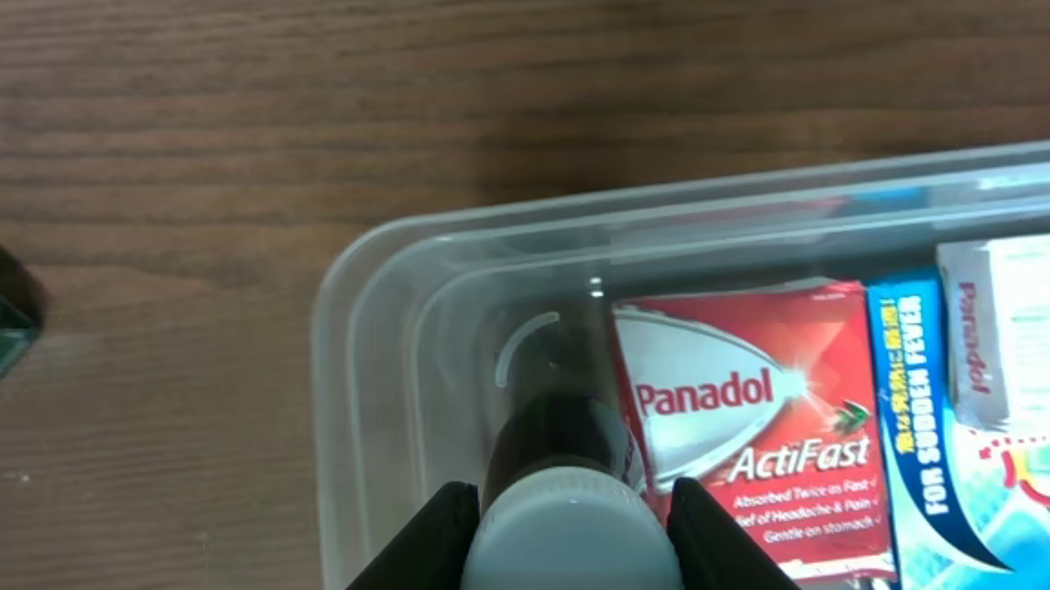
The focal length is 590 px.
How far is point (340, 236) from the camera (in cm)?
20.3
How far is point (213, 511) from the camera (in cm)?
19.9
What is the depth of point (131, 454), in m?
0.200
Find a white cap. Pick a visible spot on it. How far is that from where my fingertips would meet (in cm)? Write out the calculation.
Where the fingertips would meet: at (551, 511), depth ≈ 9.5 cm
White cap: at (571, 565), depth ≈ 7.2 cm
Forward = object depth − fingertip depth = 7.2 − 9.5 = -2.3 cm
Right of the fingertips ≈ 0.3 cm
Down from the fingertips ≈ -0.1 cm
Straight-line distance = √(forward² + right² + down²) = √((-2.3)² + 0.3² + (-0.1)²) = 2.3 cm
